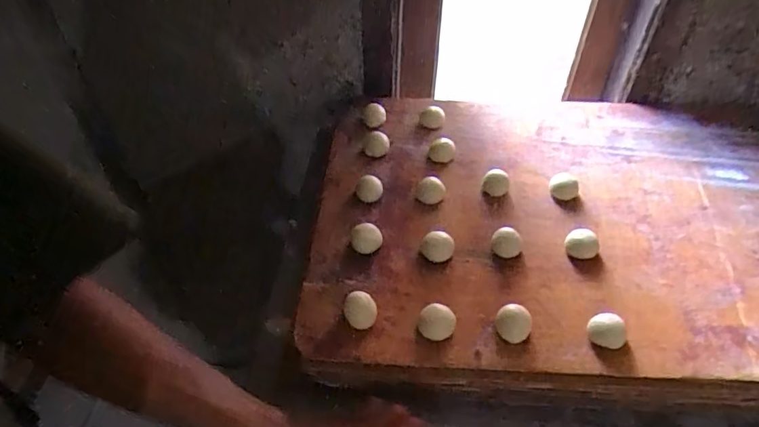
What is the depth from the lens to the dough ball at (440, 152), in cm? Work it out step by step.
Opposite edges: (428, 150), (455, 150)
True span across the line of sight ≈ 3.6 cm
Span in the image = 455 − 428 = 27 px
Focal length ≈ 510 px
Distance from the camera = focal length × true span ÷ span in the image = 510 × 3.6 ÷ 27 = 68.0 cm
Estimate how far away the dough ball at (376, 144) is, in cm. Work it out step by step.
Opposite edges: (363, 144), (390, 144)
True span across the line of sight ≈ 3.6 cm
Span in the image = 390 − 363 = 27 px
Distance from the camera = focal length × true span ÷ span in the image = 510 × 3.6 ÷ 27 = 68.0 cm
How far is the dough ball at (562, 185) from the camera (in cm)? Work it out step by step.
Opposite edges: (548, 186), (579, 186)
True span across the line of sight ≈ 3.7 cm
Span in the image = 579 − 548 = 31 px
Distance from the camera = focal length × true span ÷ span in the image = 510 × 3.7 ÷ 31 = 60.9 cm
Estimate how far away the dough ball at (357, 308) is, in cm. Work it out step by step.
Opposite edges: (360, 290), (360, 330)
True span across the line of sight ≈ 3.8 cm
Span in the image = 330 − 290 = 40 px
Distance from the camera = focal length × true span ÷ span in the image = 510 × 3.8 ÷ 40 = 48.5 cm
